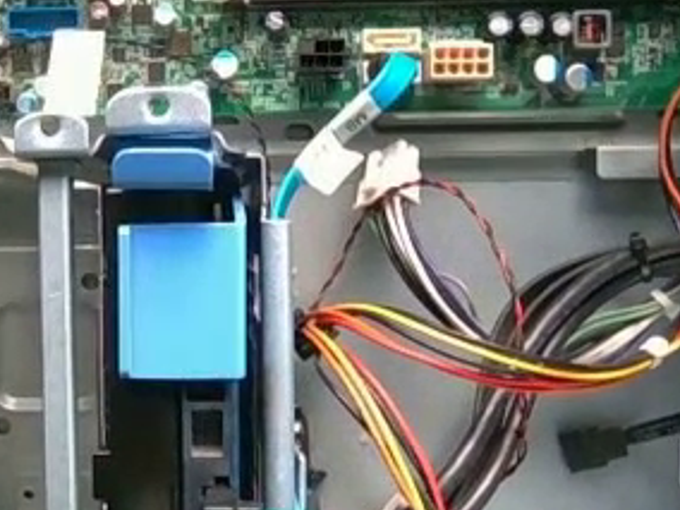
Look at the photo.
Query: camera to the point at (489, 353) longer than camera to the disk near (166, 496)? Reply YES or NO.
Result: YES.
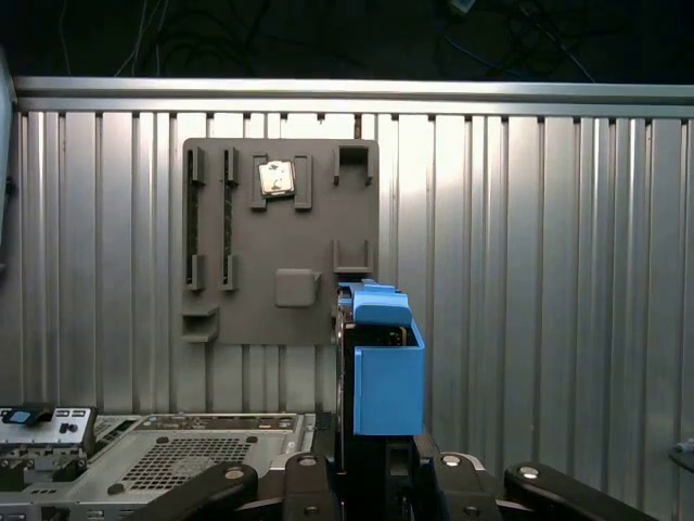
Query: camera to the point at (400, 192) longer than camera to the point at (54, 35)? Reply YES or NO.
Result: NO.
